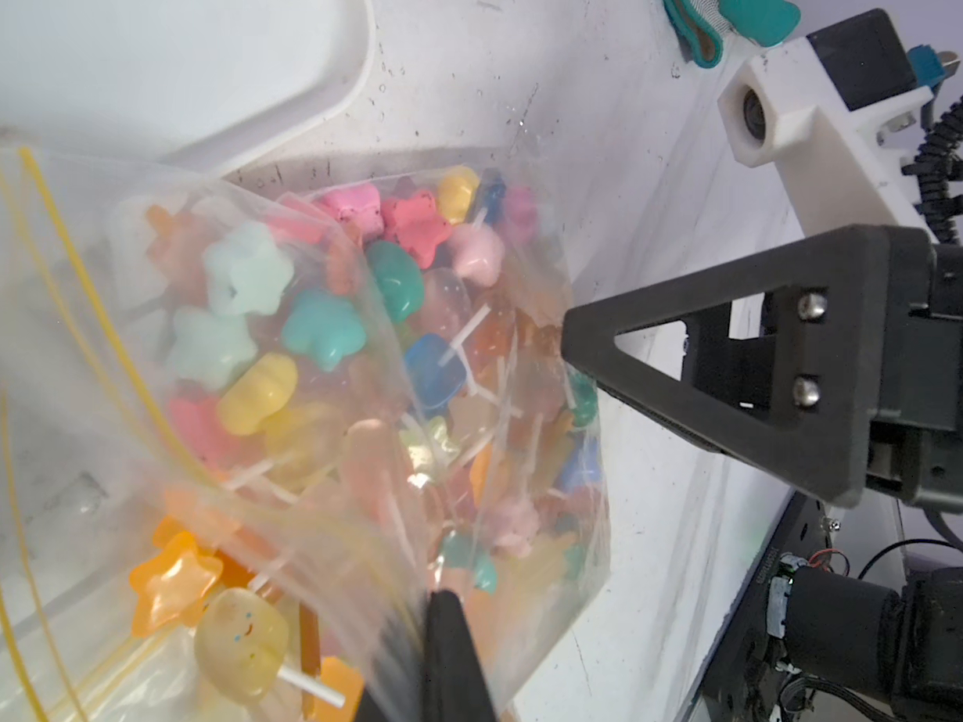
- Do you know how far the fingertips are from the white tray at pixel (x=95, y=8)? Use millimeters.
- 150 mm
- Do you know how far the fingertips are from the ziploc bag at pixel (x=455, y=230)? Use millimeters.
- 114 mm
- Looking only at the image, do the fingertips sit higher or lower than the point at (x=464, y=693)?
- higher
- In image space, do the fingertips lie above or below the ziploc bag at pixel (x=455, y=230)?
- below
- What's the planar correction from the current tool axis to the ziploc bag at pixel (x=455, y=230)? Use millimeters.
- right by 8 mm, up by 35 mm
